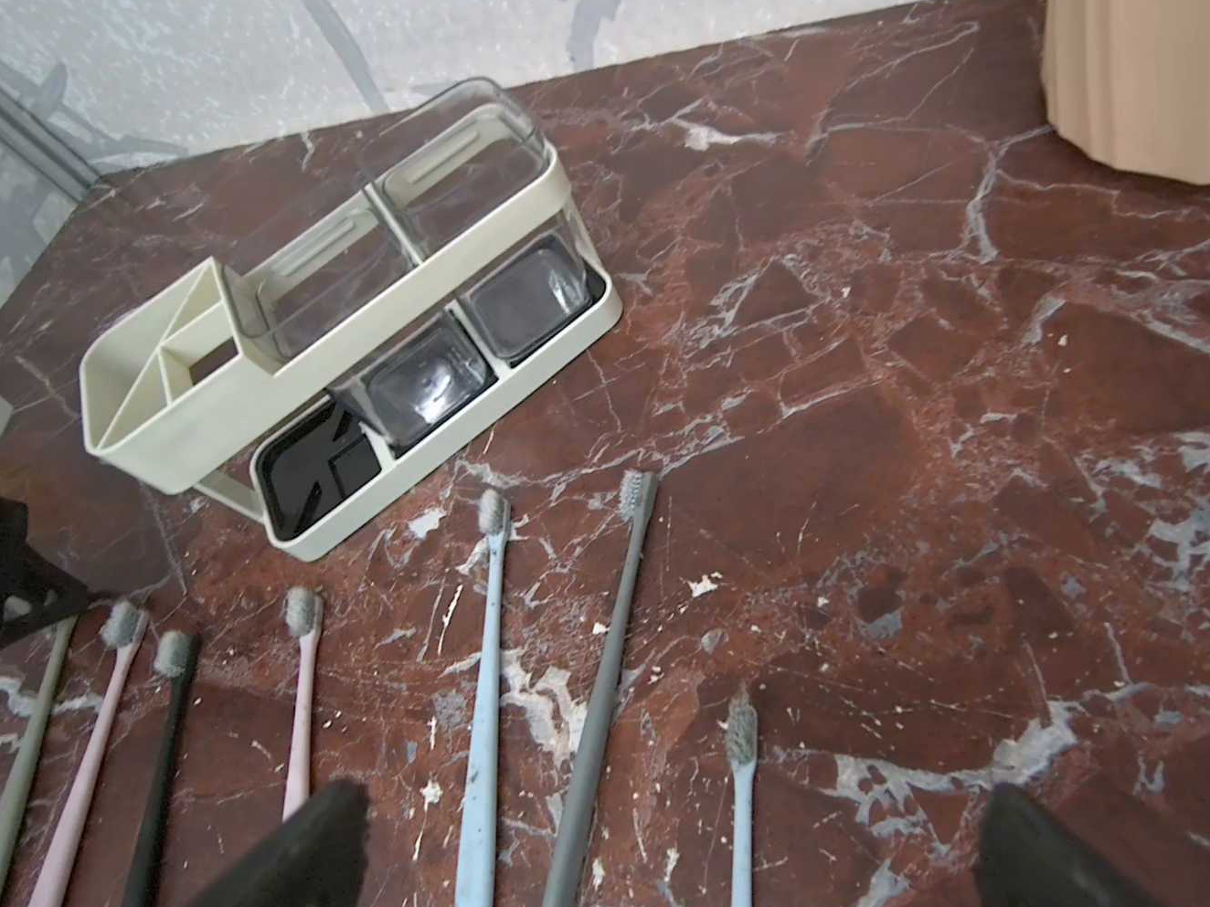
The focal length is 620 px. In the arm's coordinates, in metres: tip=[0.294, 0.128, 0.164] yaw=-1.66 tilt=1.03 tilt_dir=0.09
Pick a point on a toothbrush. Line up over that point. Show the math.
Toothbrush: pixel (641, 484)
Where the gripper would land: (788, 835)
Offset right in the image ≈ -0.056 m
Offset up in the image ≈ 0.137 m
Image right, in the arm's axes = (cos(yaw), sin(yaw)) = (cos(-1.66), sin(-1.66)) = (-0.089, -0.996)
Image up, in the arm's axes = (-sin(yaw), cos(yaw)) = (0.996, -0.089)
Move = offset right × image right + offset up × image up = -0.056 × (-0.089, -0.996) + 0.137 × (0.996, -0.089) = (0.141, 0.044) m
Goal = tip + move = (0.294, 0.128) + (0.141, 0.044) = (0.435, 0.172) m
Length of the move = √(0.141² + 0.044²) = 0.148 m
Already lined up (within 0.02 m)? 0.148 ≥ 0.02, so no
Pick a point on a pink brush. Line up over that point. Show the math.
Pink brush: pixel (122, 628)
Where the gripper would land: (788, 835)
Offset right in the image ≈ -0.354 m
Offset up in the image ≈ 0.091 m
Image right, in the arm's axes = (cos(yaw), sin(yaw)) = (cos(-1.66), sin(-1.66)) = (-0.089, -0.996)
Image up, in the arm's axes = (-sin(yaw), cos(yaw)) = (0.996, -0.089)
Move = offset right × image right + offset up × image up = -0.354 × (-0.089, -0.996) + 0.091 × (0.996, -0.089) = (0.122, 0.344) m
Goal = tip + move = (0.294, 0.128) + (0.122, 0.344) = (0.416, 0.472) m
Length of the move = √(0.122² + 0.344²) = 0.365 m
Already lined up (within 0.02 m)? 0.365 ≥ 0.02, so no
